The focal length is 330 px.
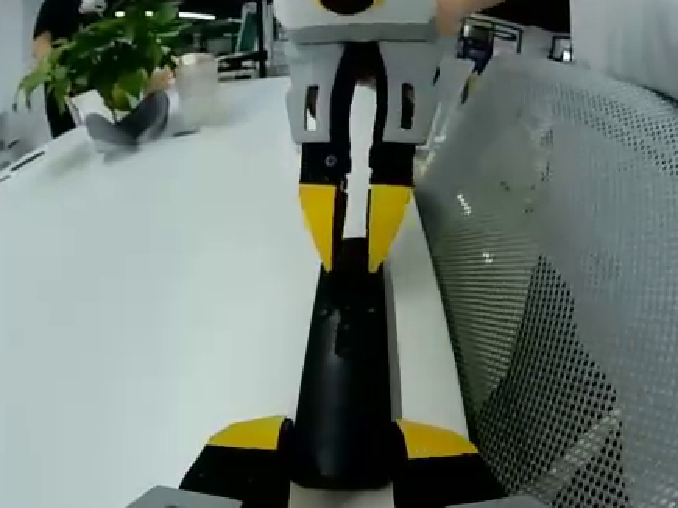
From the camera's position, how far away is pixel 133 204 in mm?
307

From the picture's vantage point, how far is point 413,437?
9.0cm

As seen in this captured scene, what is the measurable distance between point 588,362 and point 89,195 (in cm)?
50.7

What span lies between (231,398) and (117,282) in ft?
0.453

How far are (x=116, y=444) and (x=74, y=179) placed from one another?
47.8 centimetres

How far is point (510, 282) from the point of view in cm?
16.5

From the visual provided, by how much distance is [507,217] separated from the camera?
0.183 metres

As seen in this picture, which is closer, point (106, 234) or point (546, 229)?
point (546, 229)

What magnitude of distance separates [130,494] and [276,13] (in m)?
0.240

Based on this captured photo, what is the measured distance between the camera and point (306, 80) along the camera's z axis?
0.169 m

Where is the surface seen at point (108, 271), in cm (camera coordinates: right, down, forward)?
(-18.2, 1.3, 21.4)

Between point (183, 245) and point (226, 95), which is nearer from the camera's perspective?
point (183, 245)

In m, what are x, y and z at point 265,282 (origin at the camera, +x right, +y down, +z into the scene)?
(-0.047, 0.019, 0.208)

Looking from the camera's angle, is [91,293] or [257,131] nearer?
[91,293]

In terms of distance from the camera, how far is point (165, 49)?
1.591 feet

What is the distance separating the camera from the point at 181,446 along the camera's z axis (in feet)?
0.383

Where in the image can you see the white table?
(63, 323)

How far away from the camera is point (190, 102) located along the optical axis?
510 mm
